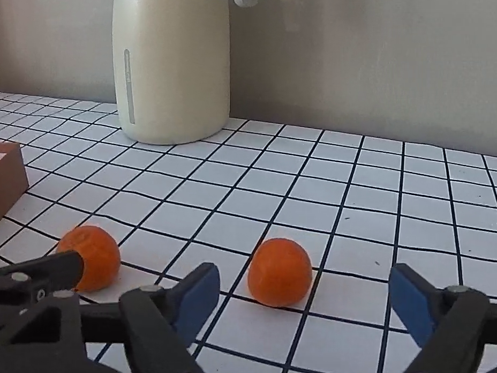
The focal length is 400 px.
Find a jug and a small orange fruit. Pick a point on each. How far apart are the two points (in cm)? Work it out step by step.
Jug: pixel (170, 2), depth ≈ 34.9 cm
Small orange fruit: pixel (280, 268), depth ≈ 21.0 cm
Offset in the image plane ≈ 24.9 cm
Depth offset = 34.9 - 21.0 = 13.9 cm
Straight-line distance = √(offset in the image plane² + depth offset²) = √(24.9² + 13.9²) = 28.5 cm
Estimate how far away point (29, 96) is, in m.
0.558
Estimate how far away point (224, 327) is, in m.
0.209
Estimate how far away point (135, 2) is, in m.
0.349
